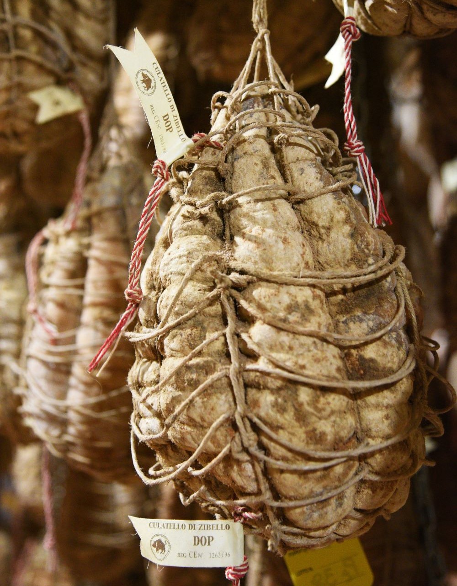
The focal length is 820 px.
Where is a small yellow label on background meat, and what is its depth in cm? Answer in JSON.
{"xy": [55, 102], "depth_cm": 74.6}
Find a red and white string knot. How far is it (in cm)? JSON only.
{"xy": [353, 136], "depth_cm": 54.4}
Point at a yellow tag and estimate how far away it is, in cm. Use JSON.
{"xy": [154, 99], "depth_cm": 51.5}
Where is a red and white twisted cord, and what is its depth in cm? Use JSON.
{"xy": [138, 252], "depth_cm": 53.1}
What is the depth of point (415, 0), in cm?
55.2
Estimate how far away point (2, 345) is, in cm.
84.9
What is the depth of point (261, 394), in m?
0.478
